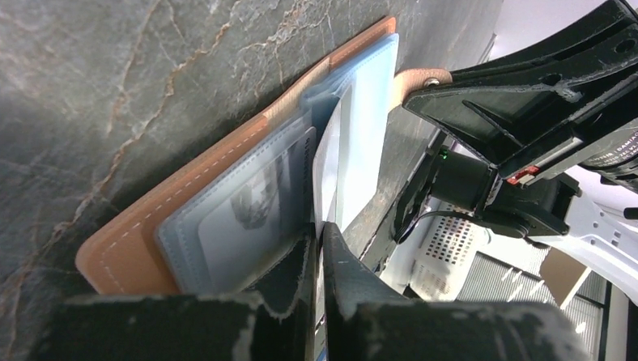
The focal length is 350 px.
Not the pixel distance, the real one: how far is the card at (329, 172) from the holder at (129, 237)? Say it as you would aloud.

Nine centimetres.

How far away from the viewer does the spot at (389, 265) sit? Say it as you would aloud.

Forty-five centimetres.

What depth would a depth sensor at the camera report for the card at (329, 172)? Say it as you would aloud.

Fifteen centimetres.

Need to know if the spot at (573, 157) is further from the camera than the holder at (129, 237). True or false?

True.

Tell me the distance between the camera and the spot at (448, 91). Say it as you would aloud.

Twenty-one centimetres.

How far do you reckon the spot at (389, 265) is from the spot at (471, 115)? Say it as you would aloud.

Twenty-seven centimetres.

How far from the spot at (573, 157) is the spot at (448, 91)? Say it as you would aloud.

Eight centimetres.

